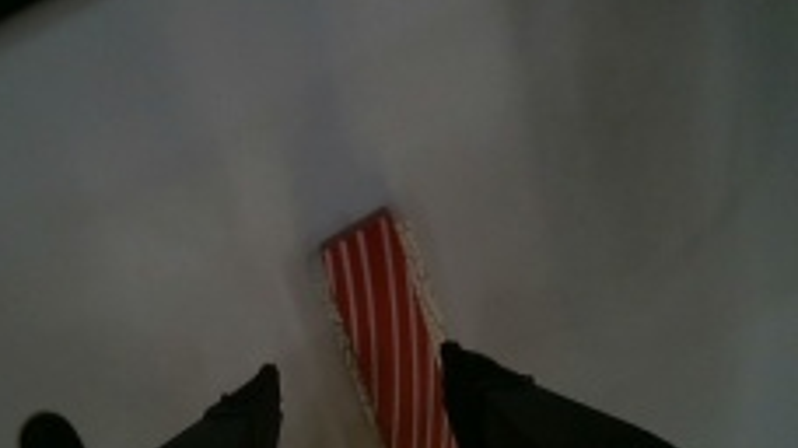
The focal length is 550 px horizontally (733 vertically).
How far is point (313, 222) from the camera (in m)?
0.214
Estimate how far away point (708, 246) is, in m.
0.239
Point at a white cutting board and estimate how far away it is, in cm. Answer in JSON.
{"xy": [113, 159], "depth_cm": 19.8}
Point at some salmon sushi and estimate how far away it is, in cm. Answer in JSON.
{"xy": [390, 344], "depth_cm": 20.3}
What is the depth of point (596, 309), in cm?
24.2
